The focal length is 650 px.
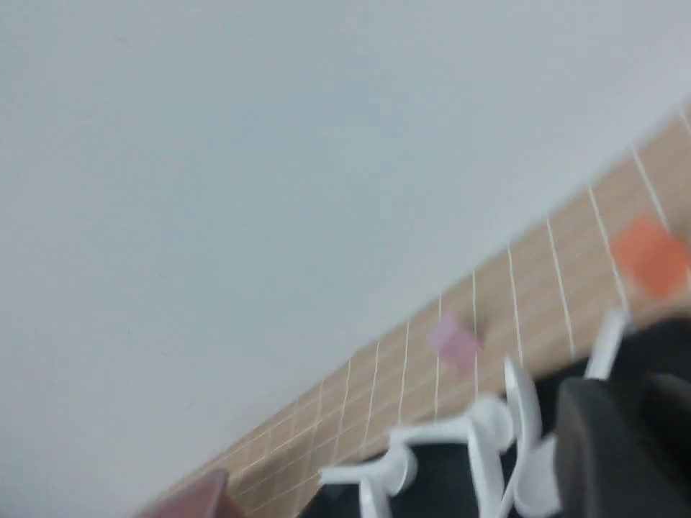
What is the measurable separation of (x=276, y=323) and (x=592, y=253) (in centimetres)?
37.2

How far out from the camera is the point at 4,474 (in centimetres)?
100.4

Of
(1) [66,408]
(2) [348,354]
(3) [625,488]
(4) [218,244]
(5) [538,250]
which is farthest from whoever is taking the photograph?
(1) [66,408]

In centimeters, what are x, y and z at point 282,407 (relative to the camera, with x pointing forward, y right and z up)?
(84.8, -8.2, -19.4)

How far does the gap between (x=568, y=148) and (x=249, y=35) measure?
0.304 meters

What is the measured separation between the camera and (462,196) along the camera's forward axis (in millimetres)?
641

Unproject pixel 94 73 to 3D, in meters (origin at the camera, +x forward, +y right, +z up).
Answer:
(0.608, -0.229, 0.169)

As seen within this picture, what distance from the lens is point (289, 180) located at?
65.1 centimetres

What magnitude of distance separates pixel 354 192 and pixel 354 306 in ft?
0.481

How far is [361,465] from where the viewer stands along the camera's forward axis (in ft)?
1.920

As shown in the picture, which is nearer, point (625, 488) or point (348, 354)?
point (625, 488)

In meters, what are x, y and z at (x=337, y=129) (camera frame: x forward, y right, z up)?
(0.614, -0.007, 0.122)

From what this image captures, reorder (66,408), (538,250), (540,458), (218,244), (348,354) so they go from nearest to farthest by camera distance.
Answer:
(540,458)
(538,250)
(218,244)
(348,354)
(66,408)

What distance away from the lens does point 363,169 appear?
0.635 metres

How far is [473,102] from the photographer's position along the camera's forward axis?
585 millimetres

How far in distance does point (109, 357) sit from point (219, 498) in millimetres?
296

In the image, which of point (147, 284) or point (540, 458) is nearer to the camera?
point (540, 458)

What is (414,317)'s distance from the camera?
2.370ft

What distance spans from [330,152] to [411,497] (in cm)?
32.0

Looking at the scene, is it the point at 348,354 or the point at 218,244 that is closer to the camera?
the point at 218,244

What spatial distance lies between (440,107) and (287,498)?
1.420ft

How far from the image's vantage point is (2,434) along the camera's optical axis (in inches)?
37.15

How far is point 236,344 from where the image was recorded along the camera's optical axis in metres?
0.791
